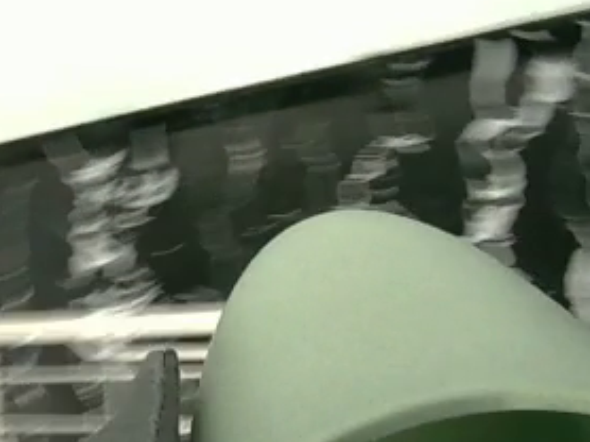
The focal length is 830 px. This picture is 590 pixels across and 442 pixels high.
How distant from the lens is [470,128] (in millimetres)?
422

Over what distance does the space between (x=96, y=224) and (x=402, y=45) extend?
0.664 feet

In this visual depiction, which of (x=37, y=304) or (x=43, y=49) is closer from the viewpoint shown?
(x=43, y=49)

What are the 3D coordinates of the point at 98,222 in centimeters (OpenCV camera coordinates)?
(-11.6, 0.1, 48.4)

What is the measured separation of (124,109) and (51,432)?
195 mm

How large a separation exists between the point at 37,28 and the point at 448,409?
38.2cm

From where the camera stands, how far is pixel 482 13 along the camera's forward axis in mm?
393

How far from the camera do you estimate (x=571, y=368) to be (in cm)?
9.3

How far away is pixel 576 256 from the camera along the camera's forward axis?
1.310 ft

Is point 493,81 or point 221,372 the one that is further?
point 493,81

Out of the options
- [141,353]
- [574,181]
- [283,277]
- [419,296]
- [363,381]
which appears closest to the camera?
[363,381]

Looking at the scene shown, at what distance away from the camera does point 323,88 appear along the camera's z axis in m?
0.448

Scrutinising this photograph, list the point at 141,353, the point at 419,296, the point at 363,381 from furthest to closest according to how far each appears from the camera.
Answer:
the point at 141,353 → the point at 419,296 → the point at 363,381

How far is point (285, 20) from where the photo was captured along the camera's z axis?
0.403m

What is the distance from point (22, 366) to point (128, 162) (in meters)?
0.141

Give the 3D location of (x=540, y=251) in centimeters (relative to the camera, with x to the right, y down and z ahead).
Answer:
(11.5, 1.5, 40.5)

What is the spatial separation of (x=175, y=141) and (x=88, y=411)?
0.541 ft

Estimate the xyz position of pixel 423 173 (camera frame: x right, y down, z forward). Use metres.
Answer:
(0.063, -0.023, 0.427)

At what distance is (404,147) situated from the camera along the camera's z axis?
1.414ft

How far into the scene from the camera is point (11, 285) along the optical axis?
49.9 cm

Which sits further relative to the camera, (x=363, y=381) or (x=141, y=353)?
(x=141, y=353)

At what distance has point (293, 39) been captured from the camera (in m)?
0.412

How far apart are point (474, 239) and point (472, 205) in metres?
0.017
